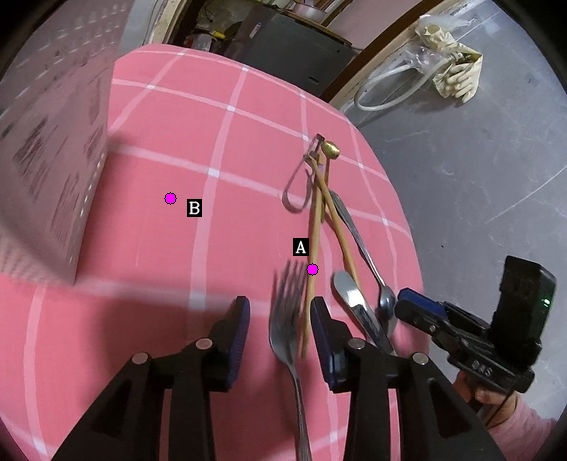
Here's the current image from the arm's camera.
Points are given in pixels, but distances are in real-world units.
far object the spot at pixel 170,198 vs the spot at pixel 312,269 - the spot at pixel 312,269
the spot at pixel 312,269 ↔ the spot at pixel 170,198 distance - 11.9 cm
